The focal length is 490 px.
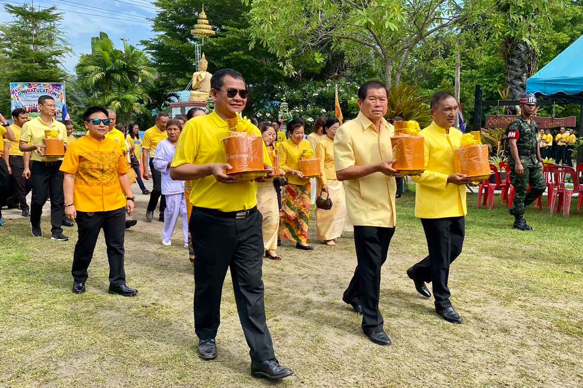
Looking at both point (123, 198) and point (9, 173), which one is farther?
point (9, 173)

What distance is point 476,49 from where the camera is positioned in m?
12.3

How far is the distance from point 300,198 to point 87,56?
3170 centimetres

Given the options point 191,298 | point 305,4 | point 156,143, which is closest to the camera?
point 191,298

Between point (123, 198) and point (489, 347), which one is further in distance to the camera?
point (123, 198)

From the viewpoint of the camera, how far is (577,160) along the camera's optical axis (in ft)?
37.1

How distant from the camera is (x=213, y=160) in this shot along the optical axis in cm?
319

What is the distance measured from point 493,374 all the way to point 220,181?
2177 mm

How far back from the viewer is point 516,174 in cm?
812

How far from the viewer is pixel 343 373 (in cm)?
321

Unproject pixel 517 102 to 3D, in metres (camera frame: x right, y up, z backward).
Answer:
(5.49, 2.22, -11.91)

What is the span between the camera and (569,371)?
326 centimetres

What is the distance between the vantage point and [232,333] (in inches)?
153

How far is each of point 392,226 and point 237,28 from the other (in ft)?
98.0

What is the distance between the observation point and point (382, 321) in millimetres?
3750

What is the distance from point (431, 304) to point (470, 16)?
8.53 meters

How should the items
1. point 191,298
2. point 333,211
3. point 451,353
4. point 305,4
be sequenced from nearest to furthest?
point 451,353 → point 191,298 → point 333,211 → point 305,4

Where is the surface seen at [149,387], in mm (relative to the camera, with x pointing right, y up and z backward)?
(-873, -1193, -3021)

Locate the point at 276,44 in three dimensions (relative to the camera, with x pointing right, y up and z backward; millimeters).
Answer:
(-365, 3544, -11641)

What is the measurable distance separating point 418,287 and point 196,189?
2567mm

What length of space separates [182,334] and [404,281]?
2.55 meters

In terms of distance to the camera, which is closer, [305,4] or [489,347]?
[489,347]

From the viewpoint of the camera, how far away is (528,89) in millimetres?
9672
